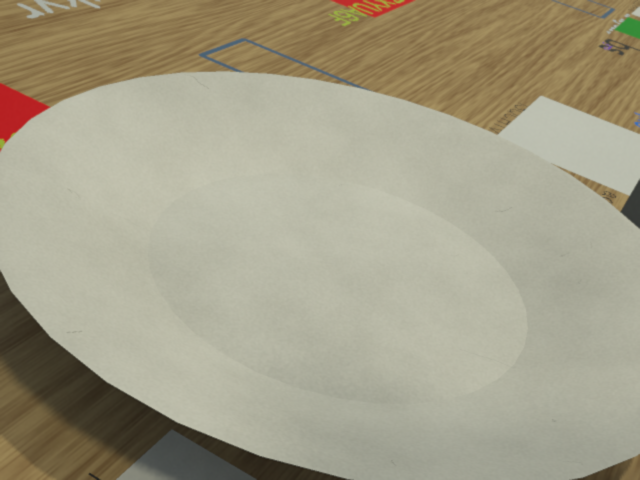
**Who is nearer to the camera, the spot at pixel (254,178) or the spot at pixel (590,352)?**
the spot at pixel (590,352)

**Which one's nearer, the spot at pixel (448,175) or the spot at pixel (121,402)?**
the spot at pixel (121,402)

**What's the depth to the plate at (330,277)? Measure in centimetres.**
around 24.7 cm

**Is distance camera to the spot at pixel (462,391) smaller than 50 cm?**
yes

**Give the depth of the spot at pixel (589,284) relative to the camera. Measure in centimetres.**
around 25.9 cm

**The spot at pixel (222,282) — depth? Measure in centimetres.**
around 23.4 cm

